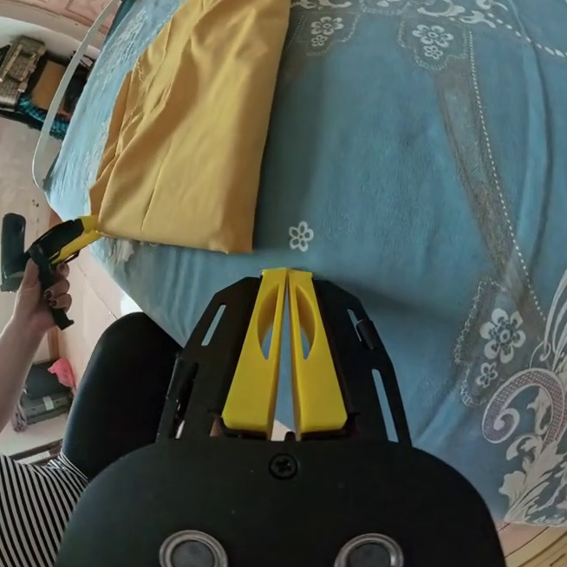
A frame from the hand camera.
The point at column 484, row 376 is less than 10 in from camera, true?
yes
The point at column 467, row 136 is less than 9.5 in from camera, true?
yes
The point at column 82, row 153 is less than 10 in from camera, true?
no
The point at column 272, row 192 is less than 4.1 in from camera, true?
no
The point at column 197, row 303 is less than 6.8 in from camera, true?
no
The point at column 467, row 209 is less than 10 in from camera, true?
yes
